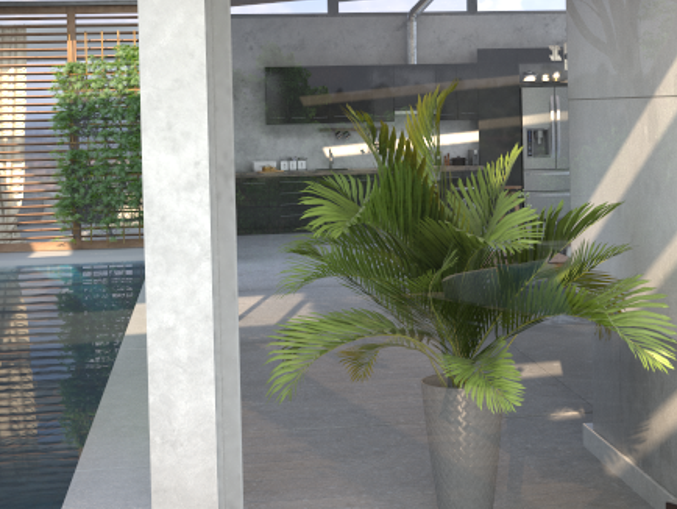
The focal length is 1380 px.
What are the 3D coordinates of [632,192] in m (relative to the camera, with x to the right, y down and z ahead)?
(0.98, -0.20, 4.58)

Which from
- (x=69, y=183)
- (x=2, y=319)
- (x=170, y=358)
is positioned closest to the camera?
(x=170, y=358)

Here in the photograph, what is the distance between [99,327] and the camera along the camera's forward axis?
38.3ft

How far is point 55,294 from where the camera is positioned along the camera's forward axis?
547 inches

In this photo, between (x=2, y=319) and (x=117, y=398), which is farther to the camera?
(x=2, y=319)

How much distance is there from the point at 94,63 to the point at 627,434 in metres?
13.7

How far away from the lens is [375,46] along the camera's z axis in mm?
4444

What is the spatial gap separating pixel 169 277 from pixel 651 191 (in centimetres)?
161

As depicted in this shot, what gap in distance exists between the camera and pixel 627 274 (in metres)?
4.60

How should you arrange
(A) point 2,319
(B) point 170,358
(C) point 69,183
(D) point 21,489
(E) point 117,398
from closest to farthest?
(B) point 170,358 < (D) point 21,489 < (E) point 117,398 < (A) point 2,319 < (C) point 69,183

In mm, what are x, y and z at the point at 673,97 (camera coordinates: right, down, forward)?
(1121, -523, 4554)

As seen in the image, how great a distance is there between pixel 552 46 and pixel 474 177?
0.51 metres

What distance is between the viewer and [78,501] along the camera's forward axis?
6.26 metres

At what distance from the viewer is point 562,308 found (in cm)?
459

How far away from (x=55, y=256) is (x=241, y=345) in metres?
12.9

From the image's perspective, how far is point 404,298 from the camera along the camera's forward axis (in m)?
4.54

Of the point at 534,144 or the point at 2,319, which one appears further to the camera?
the point at 2,319

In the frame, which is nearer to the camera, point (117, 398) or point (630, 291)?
point (630, 291)

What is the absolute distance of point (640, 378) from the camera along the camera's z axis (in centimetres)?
464

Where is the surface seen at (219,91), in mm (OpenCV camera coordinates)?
(-376, -515, 4372)

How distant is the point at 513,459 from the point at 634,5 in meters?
1.56

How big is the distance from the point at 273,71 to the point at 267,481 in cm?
132

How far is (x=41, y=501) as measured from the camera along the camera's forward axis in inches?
256
